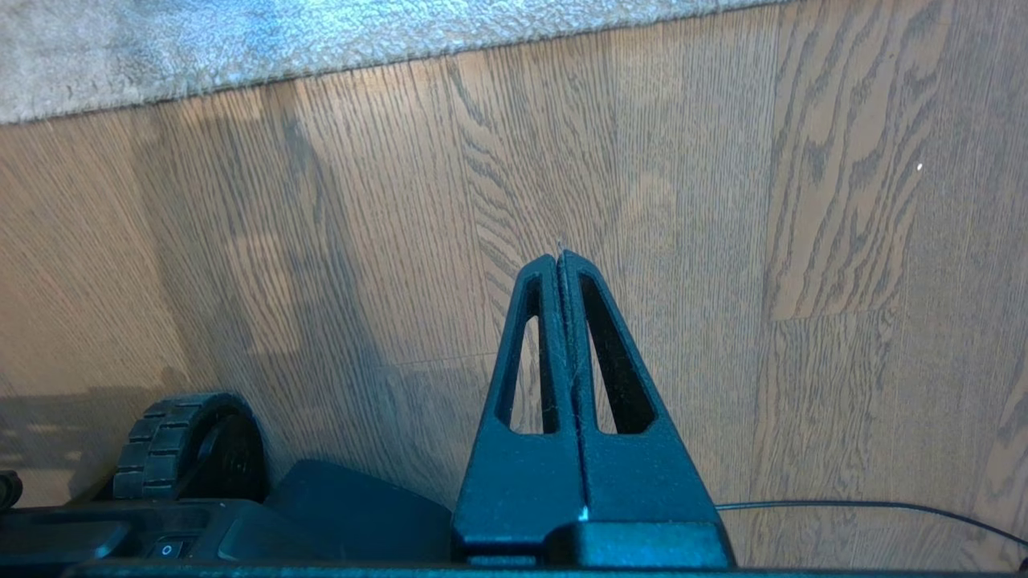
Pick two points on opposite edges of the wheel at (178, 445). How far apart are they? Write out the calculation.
Actual size ≈ 12.8 cm
Edges: (124, 445), (262, 445)
Size in pixels = 262 - 124 = 138 px
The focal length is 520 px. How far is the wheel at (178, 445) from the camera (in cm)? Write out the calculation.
Depth = focal length × actual size / size in pixels = 520 × 12.8 / 138 = 48.2 cm
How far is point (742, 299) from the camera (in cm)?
47.2
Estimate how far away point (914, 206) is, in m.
0.44
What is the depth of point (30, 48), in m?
0.39
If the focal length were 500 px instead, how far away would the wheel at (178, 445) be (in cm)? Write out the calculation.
Depth = focal length × actual size / size in pixels = 500 × 12.8 / 138 = 46.4 cm
